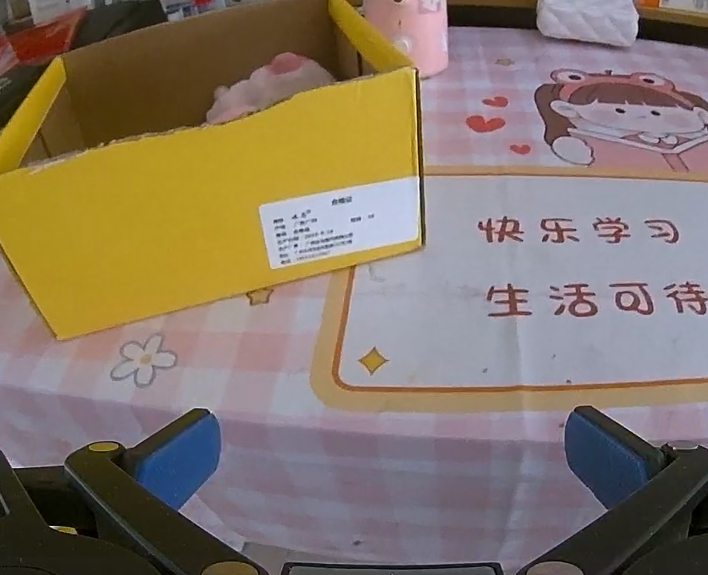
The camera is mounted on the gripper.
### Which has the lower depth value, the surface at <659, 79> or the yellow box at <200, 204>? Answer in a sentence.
Comparing how far the surface at <659, 79> and the yellow box at <200, 204> are from the camera, the nearer is the yellow box at <200, 204>.

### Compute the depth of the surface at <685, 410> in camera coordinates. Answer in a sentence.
The camera is separated from the surface at <685, 410> by 22.9 centimeters.

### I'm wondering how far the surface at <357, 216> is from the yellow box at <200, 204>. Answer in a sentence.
distance from the yellow box at <200, 204> to the surface at <357, 216> is roughly 8.6 centimeters

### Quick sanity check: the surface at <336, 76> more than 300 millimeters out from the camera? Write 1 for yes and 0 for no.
1

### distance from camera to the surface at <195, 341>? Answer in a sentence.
The z-distance from the camera to the surface at <195, 341> is 29.8 centimeters.

